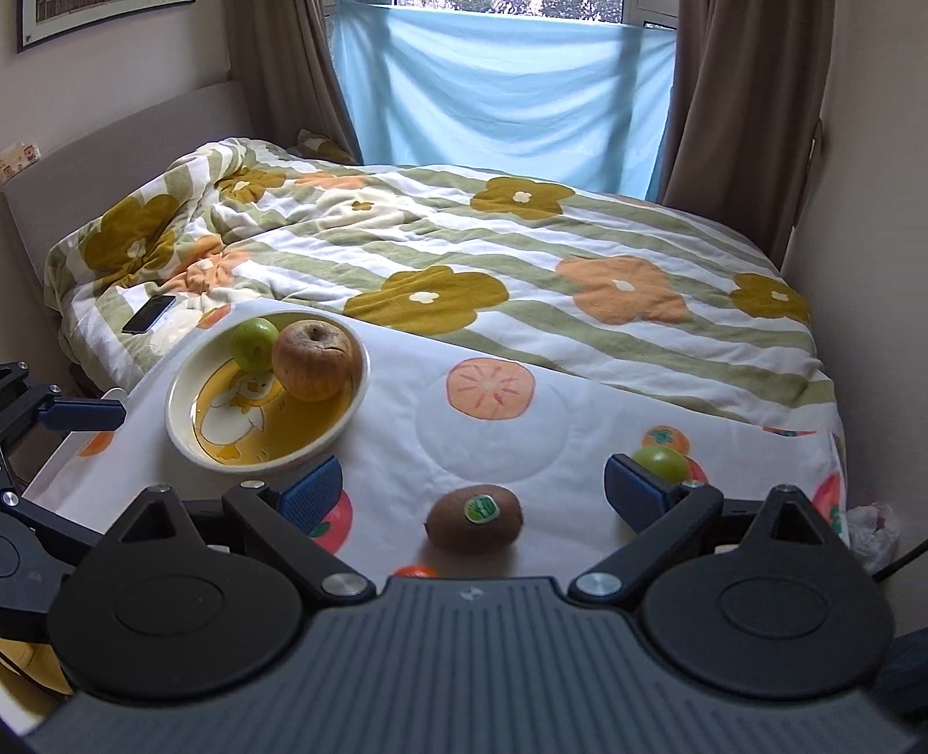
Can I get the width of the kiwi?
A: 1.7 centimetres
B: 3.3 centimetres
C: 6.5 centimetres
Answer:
C
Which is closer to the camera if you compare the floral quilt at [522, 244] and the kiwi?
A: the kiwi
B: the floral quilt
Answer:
A
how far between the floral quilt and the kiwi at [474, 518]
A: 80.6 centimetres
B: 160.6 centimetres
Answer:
A
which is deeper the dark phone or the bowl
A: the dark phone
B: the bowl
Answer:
A
